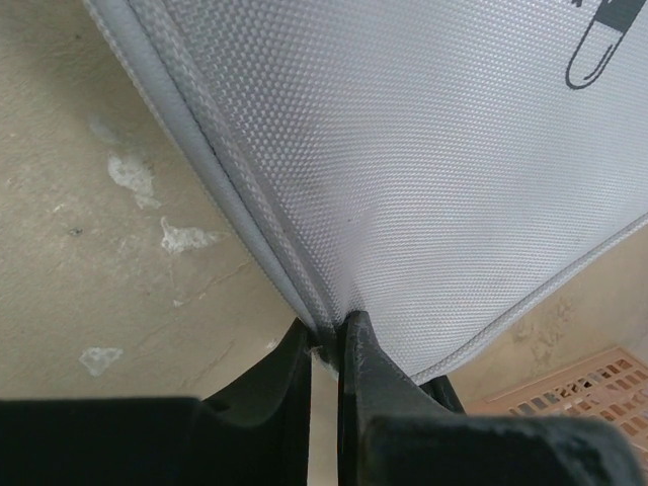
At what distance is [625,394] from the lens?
46.0 cm

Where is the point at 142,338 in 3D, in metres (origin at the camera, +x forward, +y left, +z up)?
(0.211, 0.085, -0.045)

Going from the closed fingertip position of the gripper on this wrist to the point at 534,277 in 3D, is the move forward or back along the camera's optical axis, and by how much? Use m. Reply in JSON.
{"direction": "forward", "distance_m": 0.021}

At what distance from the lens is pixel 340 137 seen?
12.5 centimetres

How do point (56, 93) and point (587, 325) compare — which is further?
point (587, 325)

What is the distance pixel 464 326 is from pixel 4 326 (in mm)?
181

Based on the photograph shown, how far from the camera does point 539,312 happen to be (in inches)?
15.31

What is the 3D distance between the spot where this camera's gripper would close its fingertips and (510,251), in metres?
0.073

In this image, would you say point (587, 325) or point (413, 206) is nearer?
point (413, 206)

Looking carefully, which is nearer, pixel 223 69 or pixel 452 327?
pixel 223 69

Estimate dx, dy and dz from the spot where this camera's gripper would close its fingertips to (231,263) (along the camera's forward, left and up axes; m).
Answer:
(0.065, 0.048, 0.016)

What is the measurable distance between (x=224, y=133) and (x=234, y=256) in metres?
0.109

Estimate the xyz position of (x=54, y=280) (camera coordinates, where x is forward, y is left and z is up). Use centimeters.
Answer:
(18.0, 10.6, -1.5)

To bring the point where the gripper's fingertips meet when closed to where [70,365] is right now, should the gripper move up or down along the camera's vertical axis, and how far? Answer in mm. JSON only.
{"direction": "down", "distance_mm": 28}

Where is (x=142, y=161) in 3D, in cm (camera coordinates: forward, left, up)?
(17.3, 6.9, 3.1)

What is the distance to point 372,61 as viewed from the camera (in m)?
0.123

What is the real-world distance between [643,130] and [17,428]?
209 mm

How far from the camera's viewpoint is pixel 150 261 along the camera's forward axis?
0.194 metres

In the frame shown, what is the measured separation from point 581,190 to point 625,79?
0.140 ft

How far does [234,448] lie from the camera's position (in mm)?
44

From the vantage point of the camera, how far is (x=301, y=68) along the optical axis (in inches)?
4.52

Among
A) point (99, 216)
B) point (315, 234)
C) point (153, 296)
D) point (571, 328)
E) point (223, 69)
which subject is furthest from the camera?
point (571, 328)

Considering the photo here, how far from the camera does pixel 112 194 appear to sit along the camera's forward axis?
17.4 cm

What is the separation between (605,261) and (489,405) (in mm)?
183

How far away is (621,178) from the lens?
0.558 feet

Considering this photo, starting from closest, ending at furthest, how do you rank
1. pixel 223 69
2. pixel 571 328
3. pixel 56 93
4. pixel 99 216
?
1. pixel 223 69
2. pixel 56 93
3. pixel 99 216
4. pixel 571 328

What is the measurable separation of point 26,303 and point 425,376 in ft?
0.523
